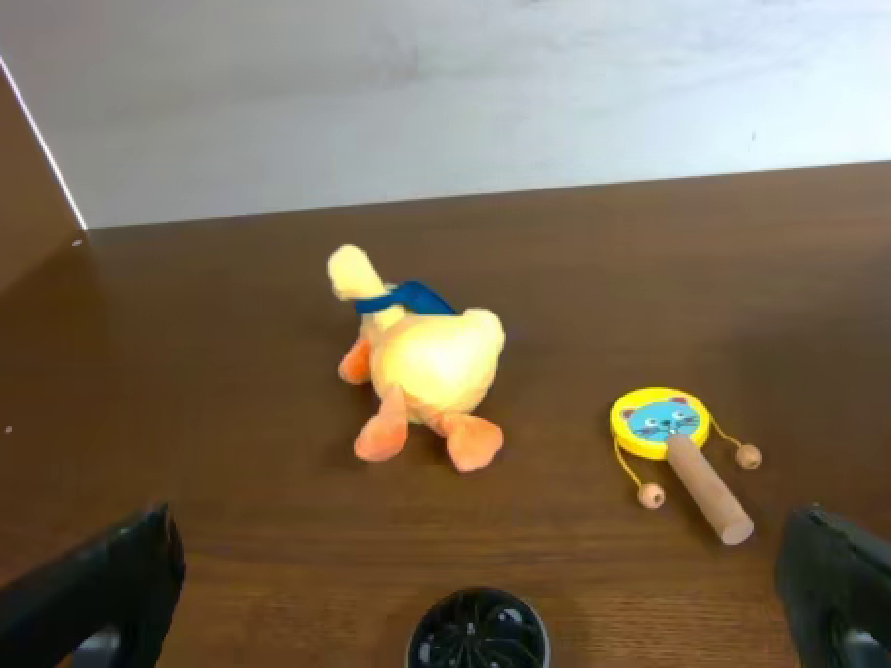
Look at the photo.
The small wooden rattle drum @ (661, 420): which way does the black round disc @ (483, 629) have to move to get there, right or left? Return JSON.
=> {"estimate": "right"}
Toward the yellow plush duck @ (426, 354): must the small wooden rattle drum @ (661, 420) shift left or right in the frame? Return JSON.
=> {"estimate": "left"}
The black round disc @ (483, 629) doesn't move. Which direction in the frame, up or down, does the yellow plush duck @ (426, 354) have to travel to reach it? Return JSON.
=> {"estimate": "down"}
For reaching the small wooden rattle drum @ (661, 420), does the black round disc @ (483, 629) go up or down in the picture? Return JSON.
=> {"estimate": "up"}
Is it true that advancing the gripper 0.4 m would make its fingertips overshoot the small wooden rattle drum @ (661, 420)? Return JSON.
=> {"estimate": true}
